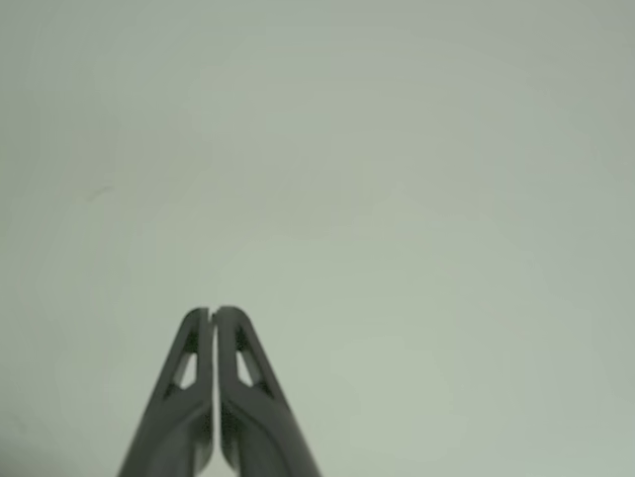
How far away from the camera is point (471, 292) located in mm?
688

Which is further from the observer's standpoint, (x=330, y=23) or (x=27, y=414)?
(x=27, y=414)

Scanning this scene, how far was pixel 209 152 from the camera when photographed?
55.1 centimetres

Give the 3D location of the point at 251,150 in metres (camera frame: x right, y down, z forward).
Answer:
(-0.075, -0.099, 0.560)

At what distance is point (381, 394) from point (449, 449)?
0.549 ft

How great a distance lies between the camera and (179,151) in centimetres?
54.3

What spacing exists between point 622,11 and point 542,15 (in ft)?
0.263

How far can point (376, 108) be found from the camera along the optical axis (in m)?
0.570

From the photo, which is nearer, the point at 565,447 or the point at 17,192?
the point at 17,192

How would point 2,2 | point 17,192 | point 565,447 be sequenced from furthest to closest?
point 565,447
point 17,192
point 2,2

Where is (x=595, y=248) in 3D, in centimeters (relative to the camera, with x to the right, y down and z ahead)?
(33.2, 1.5, 68.5)

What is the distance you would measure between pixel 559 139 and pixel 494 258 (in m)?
0.151

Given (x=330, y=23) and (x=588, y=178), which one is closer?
(x=330, y=23)

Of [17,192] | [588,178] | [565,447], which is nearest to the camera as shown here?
[17,192]

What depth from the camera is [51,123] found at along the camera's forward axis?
0.502 meters

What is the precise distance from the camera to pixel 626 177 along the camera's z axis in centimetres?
65.1

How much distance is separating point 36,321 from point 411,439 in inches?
23.05

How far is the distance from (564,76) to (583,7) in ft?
0.214

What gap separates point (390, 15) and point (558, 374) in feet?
1.789

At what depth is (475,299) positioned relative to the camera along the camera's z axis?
69.3cm

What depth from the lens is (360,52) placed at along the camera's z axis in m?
0.543

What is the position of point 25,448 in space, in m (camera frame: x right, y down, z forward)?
(-0.455, 0.332, 0.674)

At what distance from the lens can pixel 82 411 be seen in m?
0.663
